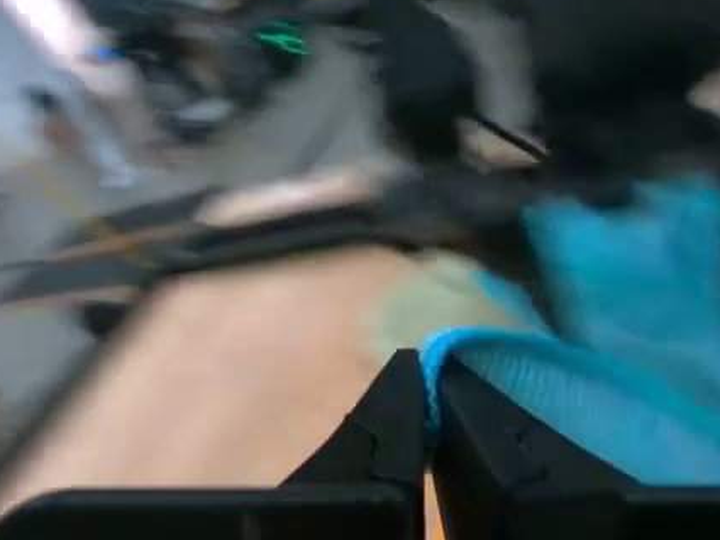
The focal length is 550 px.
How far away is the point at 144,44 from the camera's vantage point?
431.9 centimetres

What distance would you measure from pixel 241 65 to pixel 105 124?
1.23 meters

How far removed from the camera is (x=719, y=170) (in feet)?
0.55

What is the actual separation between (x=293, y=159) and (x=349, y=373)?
3118mm

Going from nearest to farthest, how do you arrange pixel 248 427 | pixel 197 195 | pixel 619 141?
1. pixel 619 141
2. pixel 248 427
3. pixel 197 195

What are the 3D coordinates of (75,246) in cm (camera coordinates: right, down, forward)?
(-190.8, -15.7, 371.5)

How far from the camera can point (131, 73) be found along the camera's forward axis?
4.41 metres

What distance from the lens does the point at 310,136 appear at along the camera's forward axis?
362.7cm

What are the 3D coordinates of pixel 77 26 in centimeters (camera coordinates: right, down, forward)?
(-211.7, -182.6, 416.8)

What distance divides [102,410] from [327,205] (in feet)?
1.02

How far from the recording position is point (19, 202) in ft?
16.87

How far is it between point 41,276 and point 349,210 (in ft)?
11.57

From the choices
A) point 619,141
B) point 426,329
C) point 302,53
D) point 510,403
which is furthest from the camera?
point 302,53

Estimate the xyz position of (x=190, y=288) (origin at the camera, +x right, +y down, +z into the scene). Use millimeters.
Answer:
(-192, 22, 629)

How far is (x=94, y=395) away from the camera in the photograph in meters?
0.53

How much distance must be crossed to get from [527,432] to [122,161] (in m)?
5.17

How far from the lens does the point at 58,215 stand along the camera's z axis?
4.44 meters

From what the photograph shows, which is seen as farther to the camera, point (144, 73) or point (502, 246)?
point (144, 73)

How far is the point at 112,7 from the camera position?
395.0cm

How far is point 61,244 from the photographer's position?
384.5 cm

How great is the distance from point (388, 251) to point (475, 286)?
15.7 centimetres

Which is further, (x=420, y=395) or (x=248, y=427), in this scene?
(x=248, y=427)

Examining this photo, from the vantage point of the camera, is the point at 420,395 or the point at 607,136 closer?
the point at 420,395
